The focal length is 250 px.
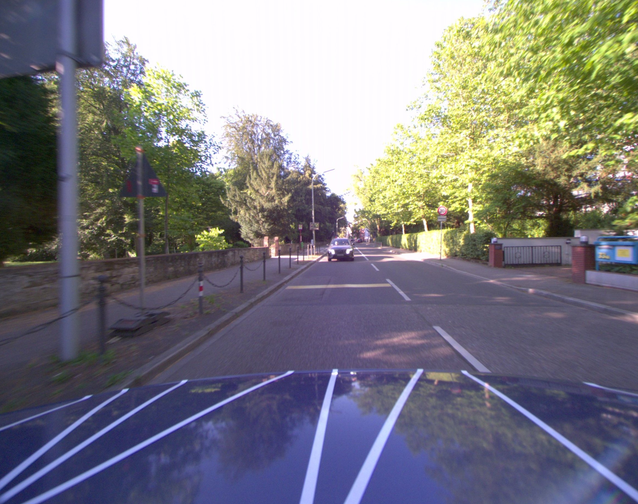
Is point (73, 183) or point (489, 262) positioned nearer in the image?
point (73, 183)

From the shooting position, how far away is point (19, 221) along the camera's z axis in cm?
697

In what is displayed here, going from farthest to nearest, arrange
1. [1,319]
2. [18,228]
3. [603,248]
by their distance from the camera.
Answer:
[18,228] > [603,248] > [1,319]

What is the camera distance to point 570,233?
44.7 feet

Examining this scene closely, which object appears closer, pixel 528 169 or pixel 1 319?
pixel 1 319

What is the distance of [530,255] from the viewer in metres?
11.9

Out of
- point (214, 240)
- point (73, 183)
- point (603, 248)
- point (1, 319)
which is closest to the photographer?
point (1, 319)

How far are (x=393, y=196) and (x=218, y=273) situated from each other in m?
23.5

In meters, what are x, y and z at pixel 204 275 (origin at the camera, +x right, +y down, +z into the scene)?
(-4.86, 0.98, 11.10)

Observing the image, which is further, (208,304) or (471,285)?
(471,285)

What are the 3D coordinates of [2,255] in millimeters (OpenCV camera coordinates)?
(-7974, 86, 6895)

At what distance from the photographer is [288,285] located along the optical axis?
9.50 meters

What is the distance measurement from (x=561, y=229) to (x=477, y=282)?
32.7 ft

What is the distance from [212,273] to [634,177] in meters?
22.2

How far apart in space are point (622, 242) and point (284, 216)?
2066cm

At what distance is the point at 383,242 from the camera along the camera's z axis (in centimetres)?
4992

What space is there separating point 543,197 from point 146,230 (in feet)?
115

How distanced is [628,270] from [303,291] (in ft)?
29.7

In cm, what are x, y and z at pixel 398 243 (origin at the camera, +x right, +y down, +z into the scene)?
(1117, -122, 3461)

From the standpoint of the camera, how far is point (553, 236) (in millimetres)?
14013

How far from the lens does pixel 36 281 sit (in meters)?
5.42

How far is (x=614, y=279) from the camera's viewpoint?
630cm

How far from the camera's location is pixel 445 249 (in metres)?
17.9
